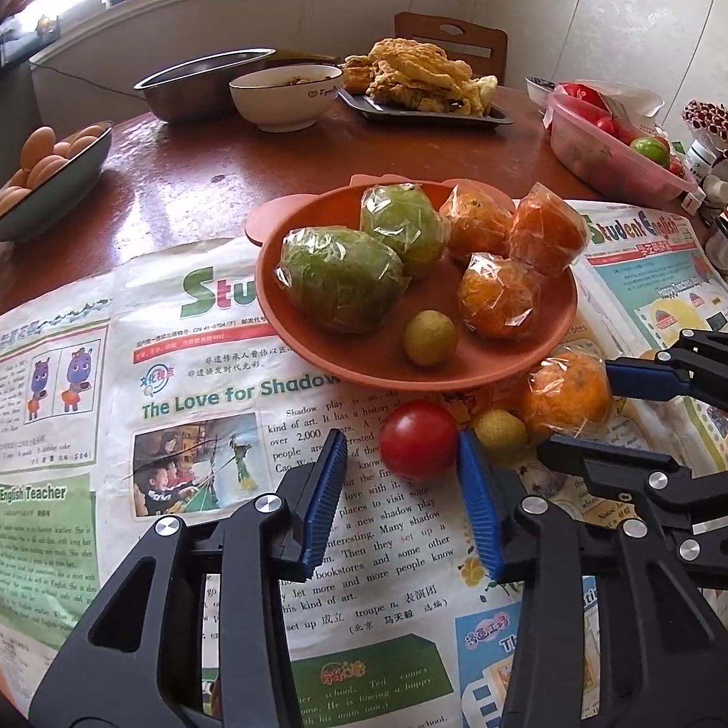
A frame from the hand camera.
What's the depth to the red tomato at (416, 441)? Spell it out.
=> eleven centimetres
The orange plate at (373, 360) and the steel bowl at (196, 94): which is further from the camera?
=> the steel bowl
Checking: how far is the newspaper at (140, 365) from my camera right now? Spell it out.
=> thirteen centimetres
